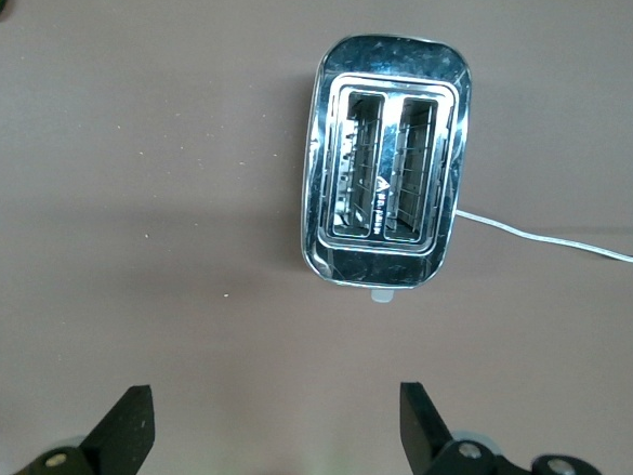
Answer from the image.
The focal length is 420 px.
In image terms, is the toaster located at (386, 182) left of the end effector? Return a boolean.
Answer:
false
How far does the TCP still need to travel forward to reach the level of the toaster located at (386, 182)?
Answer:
0.264 m
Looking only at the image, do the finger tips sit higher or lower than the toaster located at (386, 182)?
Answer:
lower
